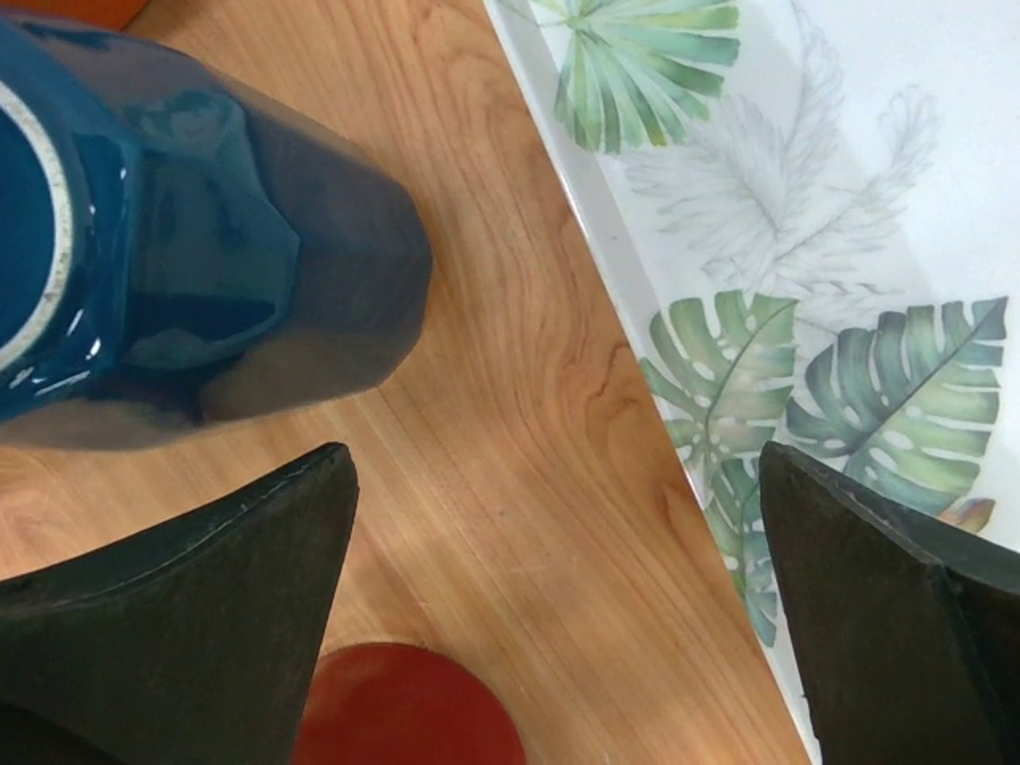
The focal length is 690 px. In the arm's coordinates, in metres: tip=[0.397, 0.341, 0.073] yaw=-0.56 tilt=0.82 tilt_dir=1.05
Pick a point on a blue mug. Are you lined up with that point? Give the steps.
Blue mug: at (160, 251)
Going straight down, the gripper lands at: (549, 429)
Offset right in the picture ≈ -0.047 m
Offset up in the picture ≈ 0.040 m
Picture right, in the arm's axes = (cos(yaw), sin(yaw)) = (cos(-0.56), sin(-0.56)) = (0.847, -0.531)
Picture up, in the arm's axes = (-sin(yaw), cos(yaw)) = (0.531, 0.847)
Move = offset right × picture right + offset up × picture up = -0.047 × (0.847, -0.531) + 0.040 × (0.531, 0.847) = (-0.019, 0.059) m
New position = tip + move = (0.397, 0.341) + (-0.019, 0.059) = (0.378, 0.400) m
Length of the move = √((-0.019)² + 0.059²) = 0.062 m
Lined up (within 0.02 m)? 0.062 ≥ 0.02, so no
